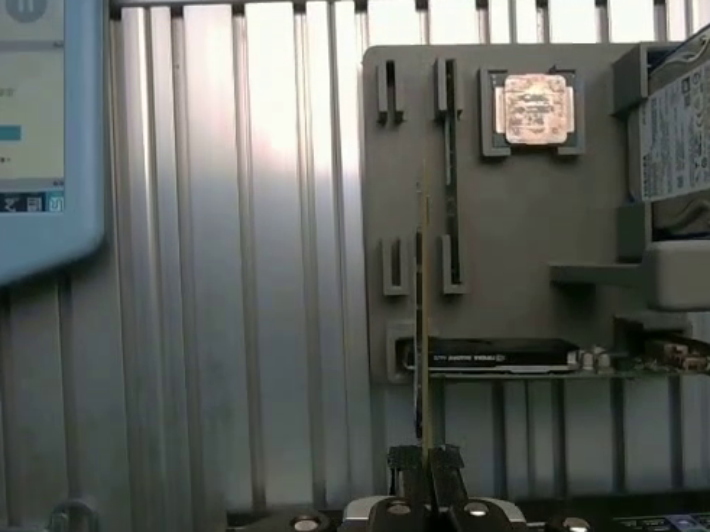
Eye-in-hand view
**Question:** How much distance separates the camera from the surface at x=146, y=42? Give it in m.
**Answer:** 0.377 metres

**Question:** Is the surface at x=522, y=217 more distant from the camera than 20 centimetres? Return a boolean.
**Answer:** true

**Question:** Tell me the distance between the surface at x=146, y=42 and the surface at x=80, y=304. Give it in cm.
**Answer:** 17.6 centimetres

